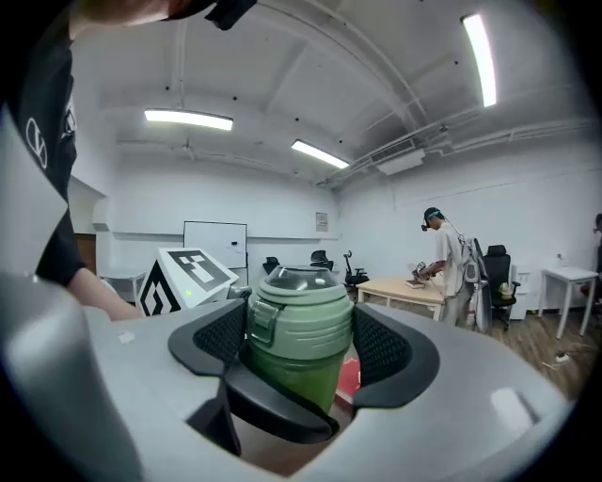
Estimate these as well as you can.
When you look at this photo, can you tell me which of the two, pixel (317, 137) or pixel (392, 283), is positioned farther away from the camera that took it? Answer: pixel (317, 137)
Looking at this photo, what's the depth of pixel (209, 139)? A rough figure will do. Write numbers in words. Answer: two hundred thirty centimetres
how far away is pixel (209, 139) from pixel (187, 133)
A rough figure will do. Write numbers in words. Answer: forty-six centimetres
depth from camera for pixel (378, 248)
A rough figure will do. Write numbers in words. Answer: three hundred thirty-seven centimetres
